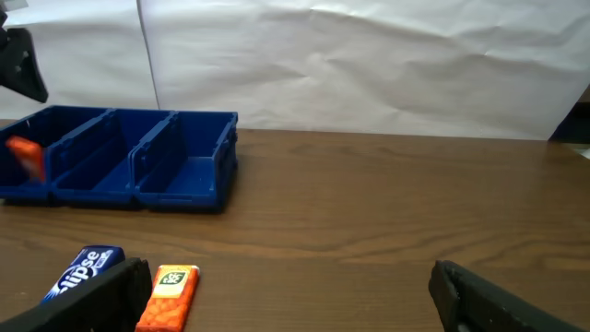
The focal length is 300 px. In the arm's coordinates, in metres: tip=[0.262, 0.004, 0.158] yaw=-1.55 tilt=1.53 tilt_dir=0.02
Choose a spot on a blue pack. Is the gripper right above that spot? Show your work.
Blue pack: at (84, 268)
Going straight down, the gripper lands: below the picture
Offset right in the picture ~ -0.186 m
Offset up in the picture ~ 0.112 m
Picture right, in the arm's axes = (cos(yaw), sin(yaw)) = (cos(-1.55), sin(-1.55)) = (0.021, -1.000)
Picture up, in the arm's axes = (-sin(yaw), cos(yaw)) = (1.000, 0.021)
Move = offset right * picture right + offset up * picture up = -0.186 * (0.021, -1.000) + 0.112 * (1.000, 0.021) = (0.108, 0.188) m
New position = tip + move = (0.262, 0.004) + (0.108, 0.188) = (0.370, 0.192) m
Distance to move = sqrt(0.108**2 + 0.188**2) = 0.217 m
Lined up (within 0.02 m)? 0.217 >= 0.02, so no
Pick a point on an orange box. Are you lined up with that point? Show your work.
Orange box: at (169, 294)
Going straight down, the gripper lands: below the picture
Offset right in the picture ~ -0.105 m
Offset up in the picture ~ 0.096 m
Picture right, in the arm's axes = (cos(yaw), sin(yaw)) = (cos(-1.55), sin(-1.55)) = (0.021, -1.000)
Picture up, in the arm's axes = (-sin(yaw), cos(yaw)) = (1.000, 0.021)
Move = offset right * picture right + offset up * picture up = -0.105 * (0.021, -1.000) + 0.096 * (1.000, 0.021) = (0.094, 0.107) m
New position = tip + move = (0.262, 0.004) + (0.094, 0.107) = (0.356, 0.111) m
Distance to move = sqrt(0.094**2 + 0.107**2) = 0.142 m
Lined up (within 0.02 m)? 0.142 >= 0.02, so no
